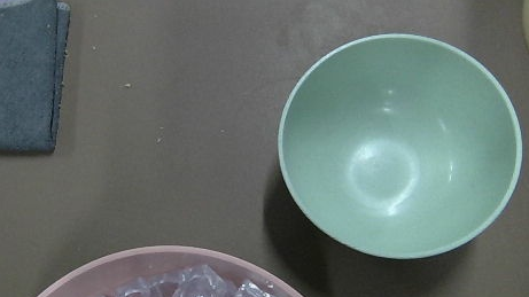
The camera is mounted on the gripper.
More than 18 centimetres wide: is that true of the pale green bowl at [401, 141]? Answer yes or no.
No
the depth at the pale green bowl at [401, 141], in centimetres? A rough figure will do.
36 centimetres
